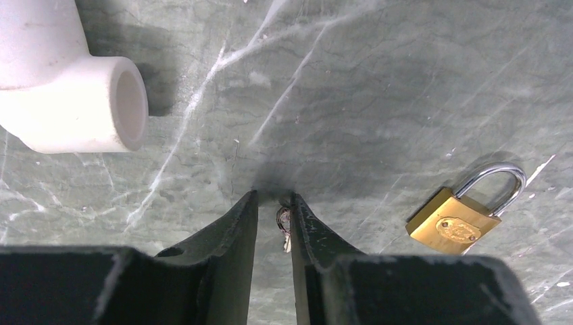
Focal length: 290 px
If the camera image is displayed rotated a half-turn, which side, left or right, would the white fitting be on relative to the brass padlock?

Right.

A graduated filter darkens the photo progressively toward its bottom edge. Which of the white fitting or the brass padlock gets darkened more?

The brass padlock.

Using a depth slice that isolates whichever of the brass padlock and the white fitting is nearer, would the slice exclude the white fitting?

No.

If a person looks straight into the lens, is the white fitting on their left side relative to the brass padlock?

No.

